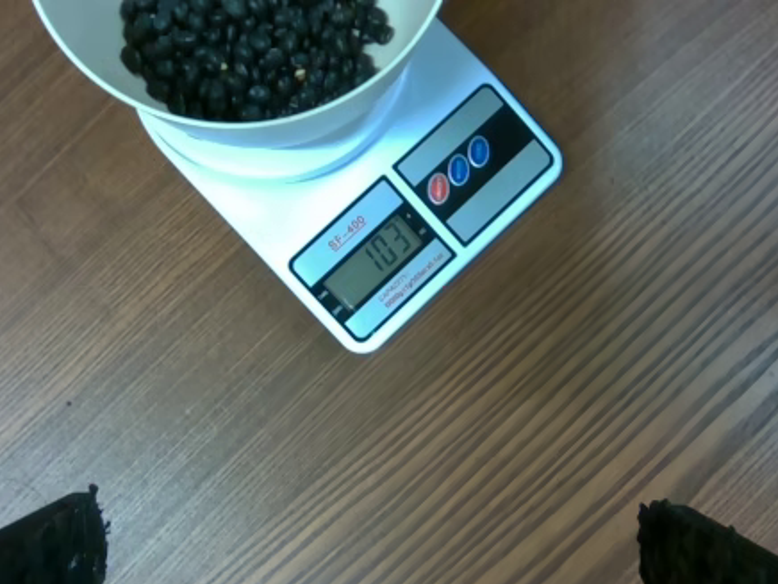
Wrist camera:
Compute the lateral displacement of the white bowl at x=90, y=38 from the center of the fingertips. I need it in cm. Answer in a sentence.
To line the gripper up with the white bowl, it needs to move 12.3 centimetres to the left.

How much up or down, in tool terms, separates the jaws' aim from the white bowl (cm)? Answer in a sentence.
To line the gripper up with the white bowl in its own frame, it must move 7.4 centimetres up.

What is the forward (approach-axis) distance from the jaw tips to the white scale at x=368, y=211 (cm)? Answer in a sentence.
Counting only the direction the gripper points, the white scale is ahead of the jaw tips by 21.7 centimetres.

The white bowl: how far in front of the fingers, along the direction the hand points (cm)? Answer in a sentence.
The approach depth from the fingertips to the white bowl is about 19.3 centimetres.

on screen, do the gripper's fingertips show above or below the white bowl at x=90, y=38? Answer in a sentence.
The gripper's fingertips appear below the white bowl at x=90, y=38 in the picture.

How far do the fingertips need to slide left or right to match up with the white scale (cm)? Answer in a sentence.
The left/right gap between the gripper fingers and the white scale measures 1.0 centimetres to the left.

